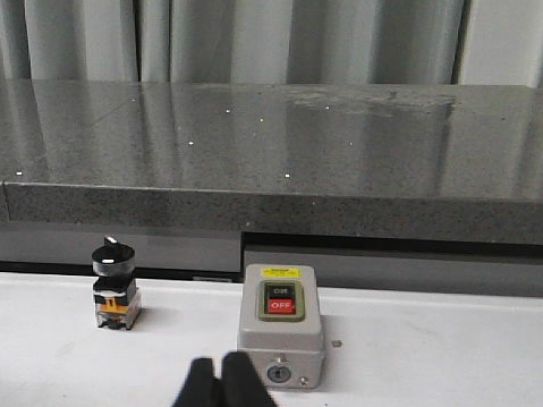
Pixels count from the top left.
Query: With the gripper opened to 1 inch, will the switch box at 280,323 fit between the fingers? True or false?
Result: False.
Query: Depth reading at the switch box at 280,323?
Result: About 15.2 inches.
